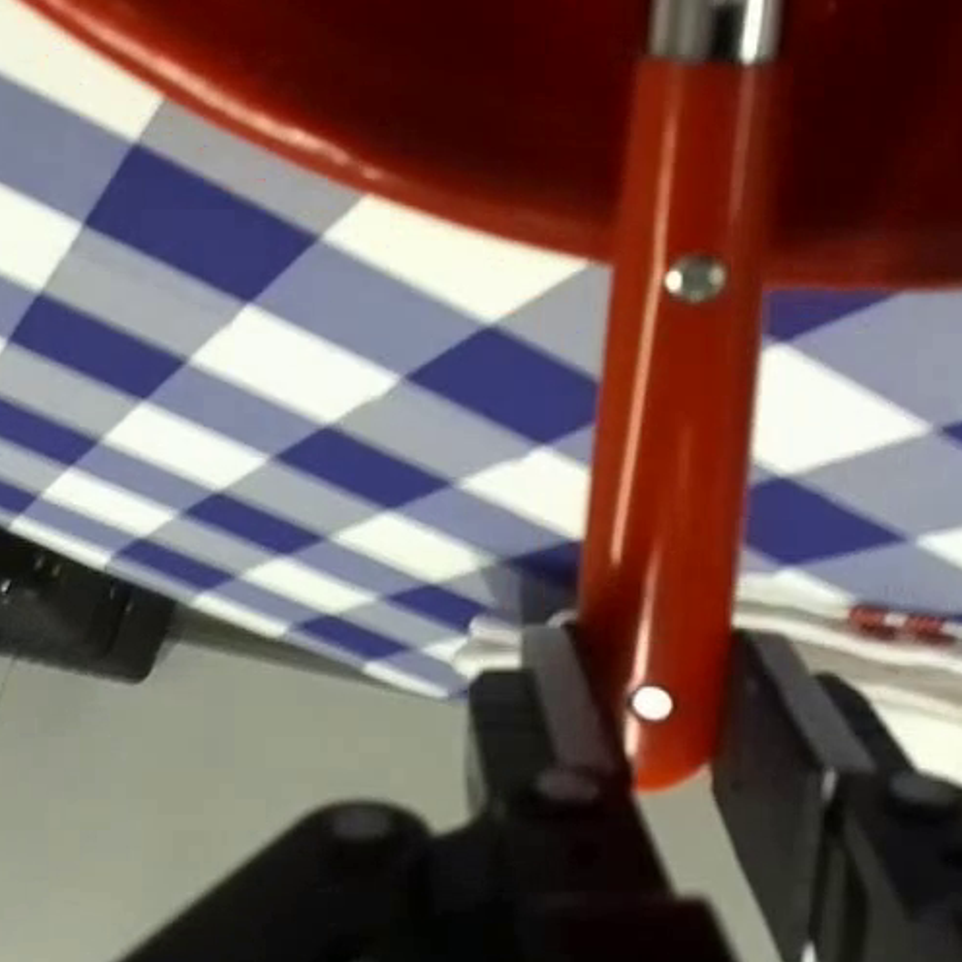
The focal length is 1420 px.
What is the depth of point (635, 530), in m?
0.154
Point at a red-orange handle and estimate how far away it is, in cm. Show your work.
Position in the image: (679, 392)
Opposite edges: (598, 414), (748, 430)
Size in the image = sqrt((748 - 598)^2 + (430 - 414)^2) = 151 px
Real size: about 1.6 cm
Depth = focal length * real size / size in the image = 1420 * 1.6 / 151 = 15.0 cm
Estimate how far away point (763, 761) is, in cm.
15.4
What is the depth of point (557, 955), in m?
0.100
